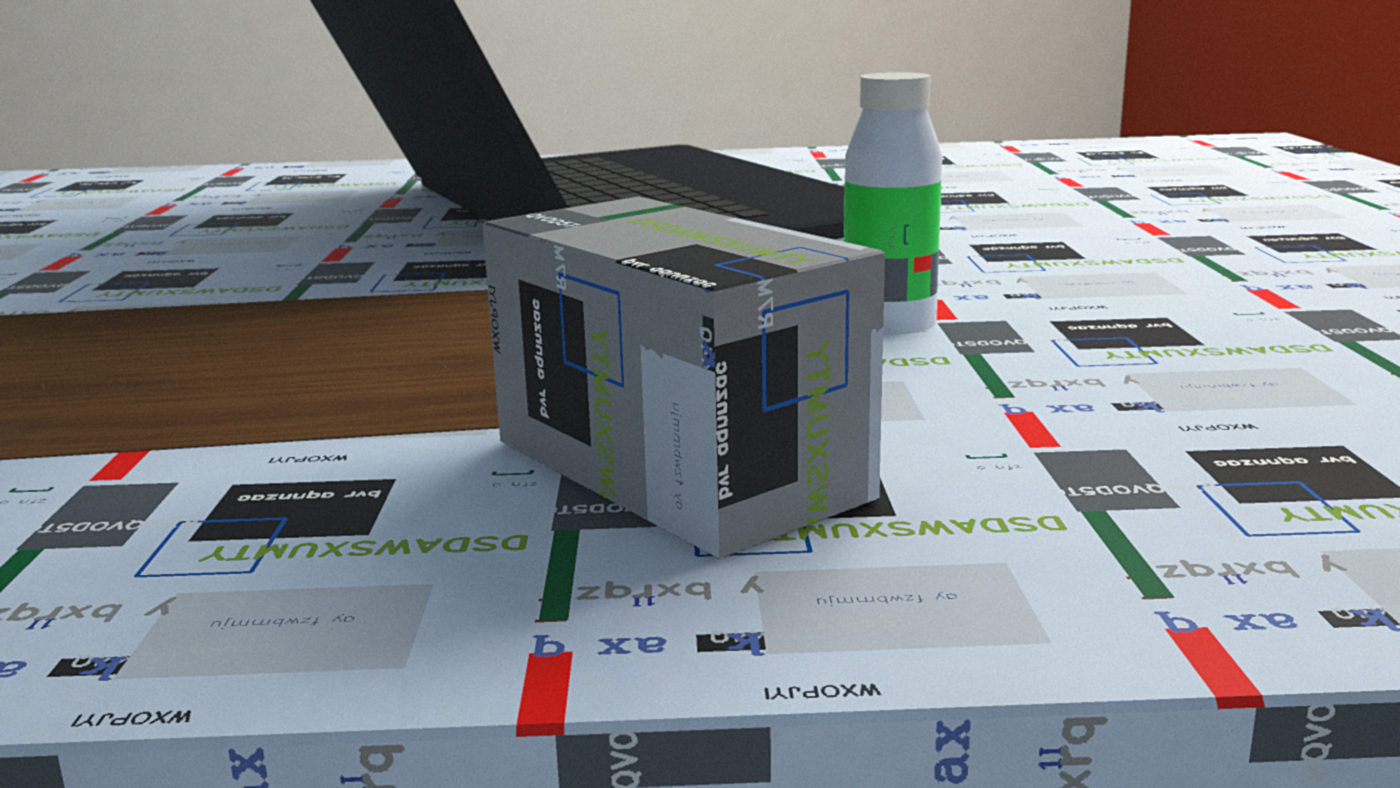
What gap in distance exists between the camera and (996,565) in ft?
1.19

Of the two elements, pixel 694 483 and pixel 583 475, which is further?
pixel 583 475

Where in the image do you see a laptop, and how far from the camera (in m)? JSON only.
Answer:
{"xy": [496, 152], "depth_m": 0.703}

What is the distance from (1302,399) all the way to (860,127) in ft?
0.69

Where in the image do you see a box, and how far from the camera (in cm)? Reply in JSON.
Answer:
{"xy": [690, 364], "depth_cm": 35.6}

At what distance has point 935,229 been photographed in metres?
0.57

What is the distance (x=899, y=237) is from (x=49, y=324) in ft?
1.34

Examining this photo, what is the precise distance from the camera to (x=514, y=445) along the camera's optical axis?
45.0 cm

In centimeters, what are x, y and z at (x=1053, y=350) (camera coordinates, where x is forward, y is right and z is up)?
(54.7, 15.0, 1.8)

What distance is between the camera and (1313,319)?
58.1 centimetres

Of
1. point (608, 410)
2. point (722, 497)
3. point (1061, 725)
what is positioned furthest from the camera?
point (608, 410)

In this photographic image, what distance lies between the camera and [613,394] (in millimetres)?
391

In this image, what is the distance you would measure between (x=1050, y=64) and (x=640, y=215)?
3.33m

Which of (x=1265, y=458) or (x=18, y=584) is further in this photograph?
(x=1265, y=458)

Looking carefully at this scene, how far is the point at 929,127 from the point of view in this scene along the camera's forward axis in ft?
1.83

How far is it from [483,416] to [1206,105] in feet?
10.65

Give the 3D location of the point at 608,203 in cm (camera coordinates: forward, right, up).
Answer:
(45.8, -3.2, 6.8)

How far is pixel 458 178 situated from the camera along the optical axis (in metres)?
0.84

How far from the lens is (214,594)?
35.6 cm
